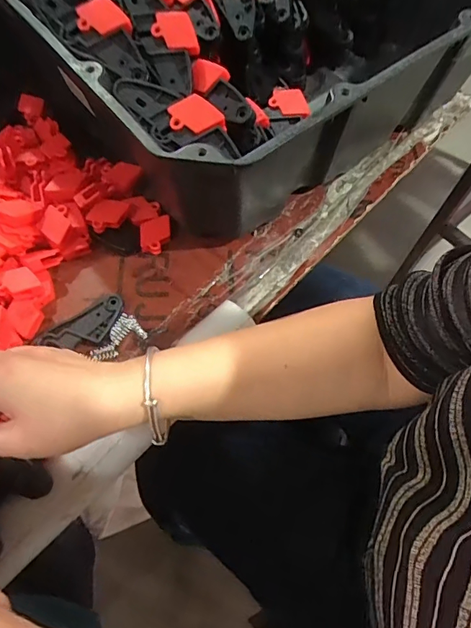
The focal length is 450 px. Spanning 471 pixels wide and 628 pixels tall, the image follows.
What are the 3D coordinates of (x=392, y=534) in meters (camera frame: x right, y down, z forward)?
(0.084, 0.118, 0.238)

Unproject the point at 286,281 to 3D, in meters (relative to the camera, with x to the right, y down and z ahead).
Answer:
(0.050, -0.032, 0.437)

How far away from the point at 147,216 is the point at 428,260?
82.7cm

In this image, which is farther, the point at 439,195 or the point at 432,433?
the point at 439,195

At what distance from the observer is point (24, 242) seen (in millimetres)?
421

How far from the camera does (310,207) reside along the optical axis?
47.9 centimetres

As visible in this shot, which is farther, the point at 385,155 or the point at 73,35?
the point at 385,155

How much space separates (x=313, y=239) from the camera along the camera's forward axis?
1.498 feet

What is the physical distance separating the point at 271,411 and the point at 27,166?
34.2cm

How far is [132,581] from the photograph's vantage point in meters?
0.95

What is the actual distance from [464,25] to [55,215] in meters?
0.40

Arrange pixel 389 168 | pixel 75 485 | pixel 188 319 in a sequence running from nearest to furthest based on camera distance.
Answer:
pixel 75 485, pixel 188 319, pixel 389 168

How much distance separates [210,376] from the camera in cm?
29.3

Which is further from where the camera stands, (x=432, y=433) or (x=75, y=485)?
(x=75, y=485)

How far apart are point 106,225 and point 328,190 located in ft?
0.77

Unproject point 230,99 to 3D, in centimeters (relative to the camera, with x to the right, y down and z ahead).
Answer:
(-0.5, -18.2, 38.0)

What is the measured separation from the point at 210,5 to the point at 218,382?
0.37m

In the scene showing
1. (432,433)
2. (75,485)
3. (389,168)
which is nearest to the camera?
(432,433)

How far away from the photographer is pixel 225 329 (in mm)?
409

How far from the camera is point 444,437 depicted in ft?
0.83

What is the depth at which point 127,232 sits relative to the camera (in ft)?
1.47

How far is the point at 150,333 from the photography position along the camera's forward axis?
1.340ft

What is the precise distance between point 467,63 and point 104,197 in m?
0.40
